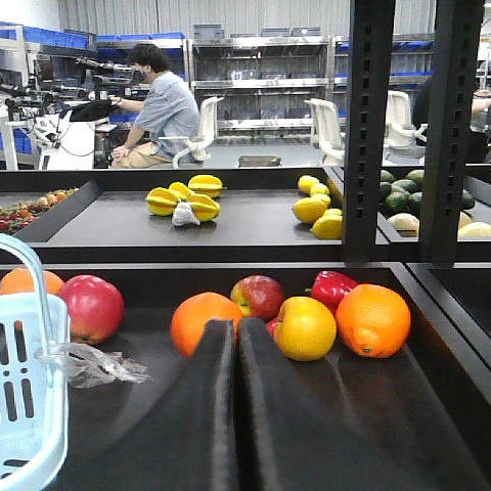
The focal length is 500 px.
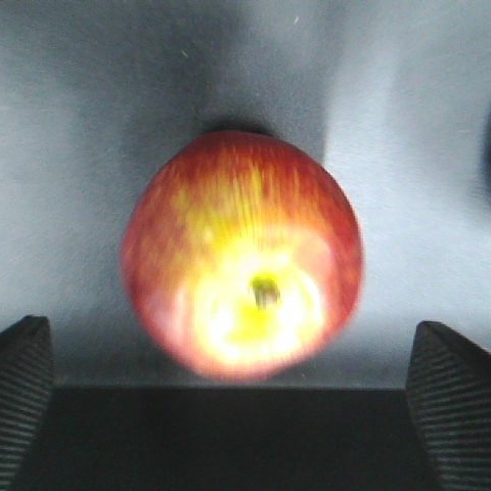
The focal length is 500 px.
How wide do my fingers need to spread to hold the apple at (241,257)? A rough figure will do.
The apple at (241,257) is approximately 3 inches in width.
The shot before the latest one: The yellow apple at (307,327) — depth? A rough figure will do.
Along the camera's viewing axis, the yellow apple at (307,327) is 25 inches out.
